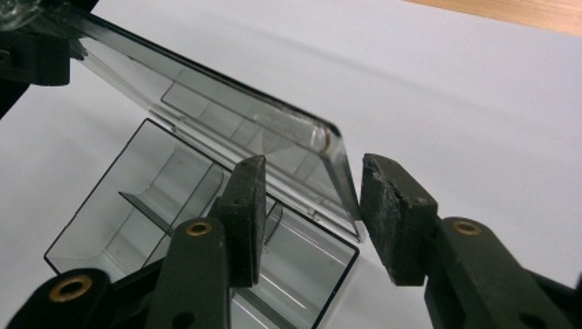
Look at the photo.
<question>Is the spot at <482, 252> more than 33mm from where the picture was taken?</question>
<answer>yes</answer>
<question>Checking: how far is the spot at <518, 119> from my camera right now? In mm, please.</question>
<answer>197mm</answer>
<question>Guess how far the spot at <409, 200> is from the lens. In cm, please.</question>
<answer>7cm</answer>
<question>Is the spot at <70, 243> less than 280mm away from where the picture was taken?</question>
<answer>yes</answer>
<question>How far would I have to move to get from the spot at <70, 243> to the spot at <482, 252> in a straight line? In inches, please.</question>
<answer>10in</answer>
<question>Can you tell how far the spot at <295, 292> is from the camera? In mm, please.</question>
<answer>196mm</answer>
